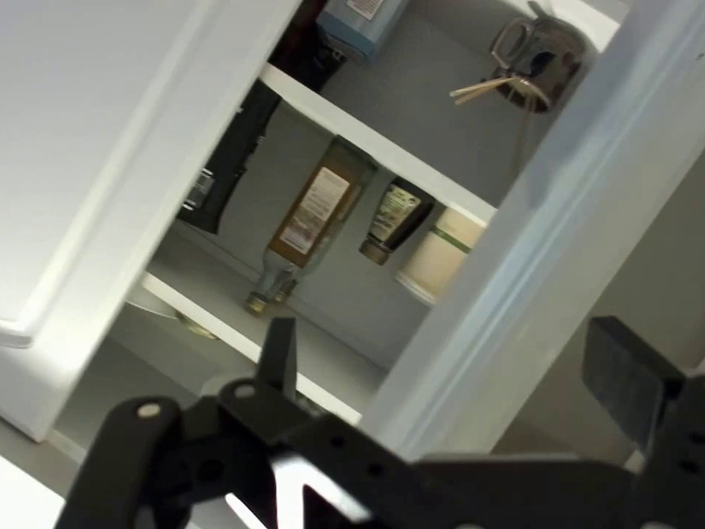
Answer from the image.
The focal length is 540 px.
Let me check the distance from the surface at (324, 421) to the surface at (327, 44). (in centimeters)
73.9 centimeters

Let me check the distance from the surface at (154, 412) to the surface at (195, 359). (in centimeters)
100.5 centimeters

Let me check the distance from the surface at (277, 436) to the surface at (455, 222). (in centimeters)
65.2 centimeters

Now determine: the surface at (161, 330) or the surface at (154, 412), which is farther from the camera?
the surface at (161, 330)

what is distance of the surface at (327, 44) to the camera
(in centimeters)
75.4 centimeters

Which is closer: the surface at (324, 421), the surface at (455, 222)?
the surface at (324, 421)

